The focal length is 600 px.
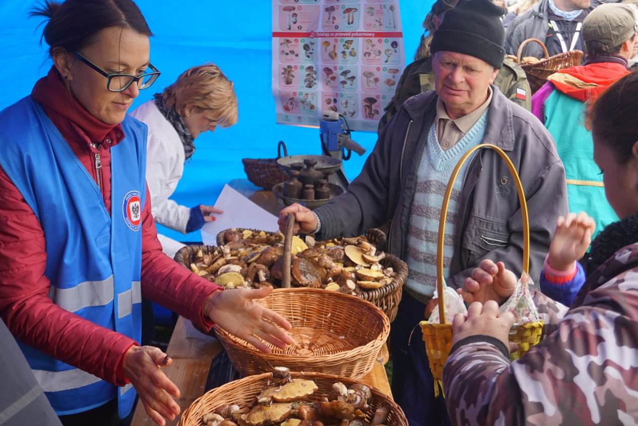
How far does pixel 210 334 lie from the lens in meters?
2.01

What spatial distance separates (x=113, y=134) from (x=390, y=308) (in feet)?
3.65

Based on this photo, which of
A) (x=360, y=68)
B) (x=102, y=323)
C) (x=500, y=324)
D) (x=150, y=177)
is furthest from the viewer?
(x=360, y=68)

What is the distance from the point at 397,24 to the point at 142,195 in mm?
2677

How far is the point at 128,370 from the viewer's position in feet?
4.91

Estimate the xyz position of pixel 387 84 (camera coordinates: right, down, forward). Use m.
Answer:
(0.48, -0.90, 4.21)

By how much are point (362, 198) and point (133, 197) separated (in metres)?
1.18

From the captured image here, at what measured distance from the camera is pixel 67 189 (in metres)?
1.70

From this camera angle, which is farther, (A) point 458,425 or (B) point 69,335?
(B) point 69,335

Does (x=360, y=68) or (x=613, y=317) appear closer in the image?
(x=613, y=317)

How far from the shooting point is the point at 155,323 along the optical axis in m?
3.42

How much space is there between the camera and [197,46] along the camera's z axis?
5306 mm

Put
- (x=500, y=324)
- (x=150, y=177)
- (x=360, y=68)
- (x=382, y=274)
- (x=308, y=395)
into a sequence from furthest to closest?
(x=360, y=68) → (x=150, y=177) → (x=382, y=274) → (x=308, y=395) → (x=500, y=324)

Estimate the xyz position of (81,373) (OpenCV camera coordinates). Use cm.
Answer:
(-72, 49, 182)

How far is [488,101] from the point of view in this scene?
250cm

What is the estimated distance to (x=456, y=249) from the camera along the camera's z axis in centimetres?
248

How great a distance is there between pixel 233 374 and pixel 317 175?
150cm

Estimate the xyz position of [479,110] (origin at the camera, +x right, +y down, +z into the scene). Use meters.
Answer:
(0.66, -0.43, 2.49)

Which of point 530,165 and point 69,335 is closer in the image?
point 69,335

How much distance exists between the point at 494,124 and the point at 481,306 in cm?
127

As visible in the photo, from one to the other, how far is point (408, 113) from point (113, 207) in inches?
55.2

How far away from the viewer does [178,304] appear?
189 centimetres

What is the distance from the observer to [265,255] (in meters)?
2.29
